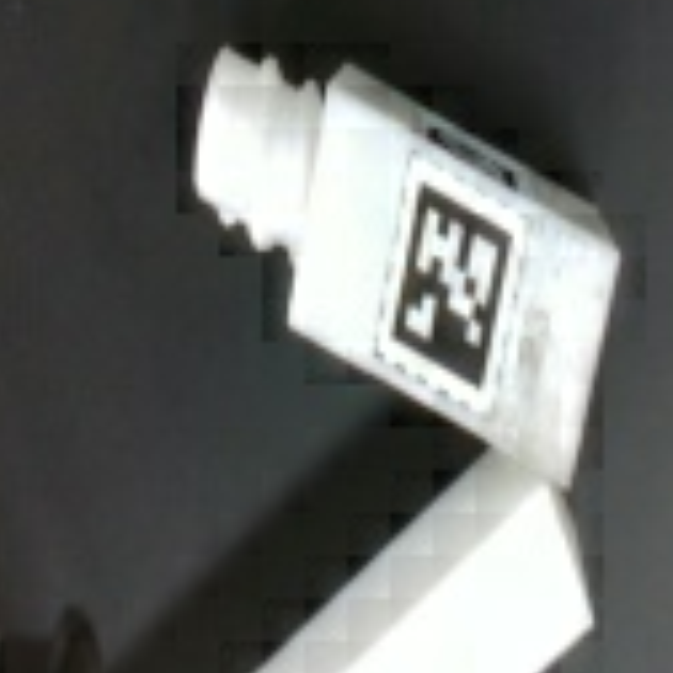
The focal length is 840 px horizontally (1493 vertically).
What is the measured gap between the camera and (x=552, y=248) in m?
0.168

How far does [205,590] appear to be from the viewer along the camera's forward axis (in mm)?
222

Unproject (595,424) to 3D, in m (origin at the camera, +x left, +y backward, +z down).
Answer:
(-0.063, -0.203, 0.012)

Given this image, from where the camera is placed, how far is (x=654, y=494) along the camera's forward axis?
203 mm

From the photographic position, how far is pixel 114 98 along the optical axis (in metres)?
0.207

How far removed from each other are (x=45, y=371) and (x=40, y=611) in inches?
1.44

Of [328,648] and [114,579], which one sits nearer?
[328,648]

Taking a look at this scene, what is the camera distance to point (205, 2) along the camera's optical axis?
201 millimetres

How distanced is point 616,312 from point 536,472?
3.5 centimetres

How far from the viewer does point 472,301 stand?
172mm

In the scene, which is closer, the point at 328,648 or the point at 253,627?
the point at 328,648

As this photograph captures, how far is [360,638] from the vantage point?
0.194 meters

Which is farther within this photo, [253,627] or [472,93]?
[253,627]

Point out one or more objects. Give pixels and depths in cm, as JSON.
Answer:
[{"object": "leg", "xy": [424, 237], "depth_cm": 17.2}]

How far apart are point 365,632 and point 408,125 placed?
0.219 feet

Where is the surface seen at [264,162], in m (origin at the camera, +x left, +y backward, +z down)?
(0.015, -0.179, -0.021)

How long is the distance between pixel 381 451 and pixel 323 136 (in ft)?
0.190

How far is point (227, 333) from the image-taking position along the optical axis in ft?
0.695
